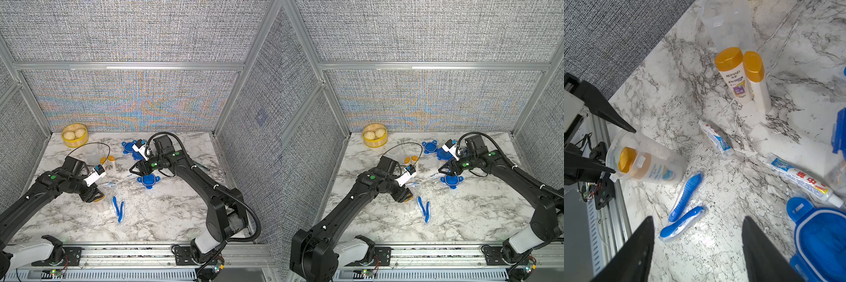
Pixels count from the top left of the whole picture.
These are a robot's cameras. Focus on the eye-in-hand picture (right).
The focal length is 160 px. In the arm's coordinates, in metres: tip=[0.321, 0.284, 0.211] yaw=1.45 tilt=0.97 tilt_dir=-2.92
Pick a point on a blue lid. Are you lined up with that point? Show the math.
Blue lid: pixel (837, 246)
Going straight down, the gripper lands at: (754, 218)
Offset right in the image ~ 0.100 m
Offset up in the image ~ -0.028 m
Image right, in the arm's axes = (cos(yaw), sin(yaw)) = (cos(1.45), sin(1.45)) = (0.121, 0.993)
Image up, in the arm's axes = (-sin(yaw), cos(yaw)) = (-0.993, 0.121)
Move = offset right * image right + offset up * image up = 0.100 * (0.121, 0.993) + (-0.028) * (-0.993, 0.121) = (0.040, 0.096) m
Goal = tip + move = (0.321, 0.284) + (0.040, 0.096) = (0.361, 0.380) m
Distance to move = sqrt(0.040**2 + 0.096**2) = 0.104 m
Lined up (within 0.02 m)? 0.104 >= 0.02, so no
